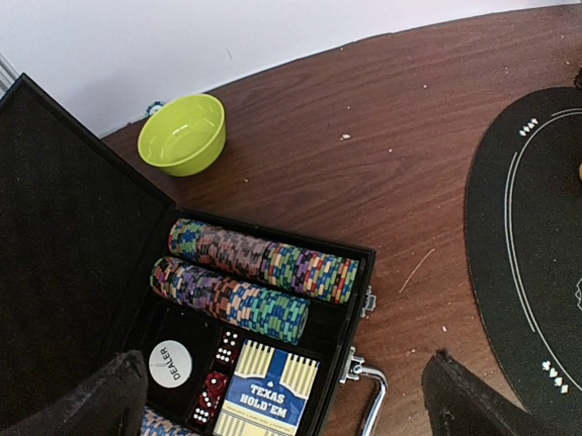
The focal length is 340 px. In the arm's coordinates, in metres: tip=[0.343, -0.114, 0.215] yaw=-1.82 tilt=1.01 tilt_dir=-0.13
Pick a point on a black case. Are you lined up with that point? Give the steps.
Black case: pixel (59, 229)
Where the gripper would land if lowered vertically: (330, 386)
Error right in the image: about -0.217 m
Error up in the image: about 0.111 m
Image right, in the arm's axes = (cos(yaw), sin(yaw)) = (cos(-1.82), sin(-1.82)) = (-0.247, -0.969)
Image up, in the arm's axes = (-sin(yaw), cos(yaw)) = (0.969, -0.247)
Move = error right * image right + error up * image up = -0.217 * (-0.247, -0.969) + 0.111 * (0.969, -0.247) = (0.161, 0.183) m
Target = tip + move = (0.343, -0.114) + (0.161, 0.183) = (0.504, 0.069) m
Length of the move = sqrt(0.161^2 + 0.183^2) = 0.244 m
Lined up (within 0.02 m)? 0.244 >= 0.02, so no
